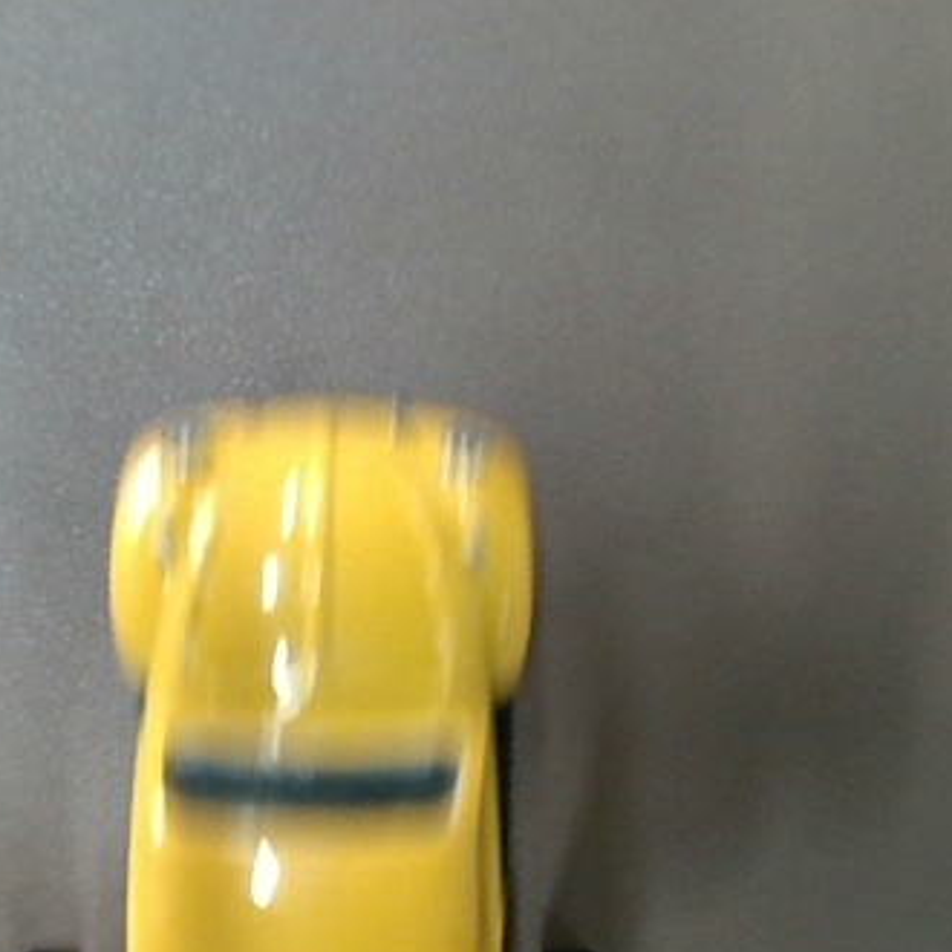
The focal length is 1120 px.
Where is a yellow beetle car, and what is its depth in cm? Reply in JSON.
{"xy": [321, 555], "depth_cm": 11.6}
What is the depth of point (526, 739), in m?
0.143
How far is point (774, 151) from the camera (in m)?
0.138
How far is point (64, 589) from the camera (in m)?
0.142
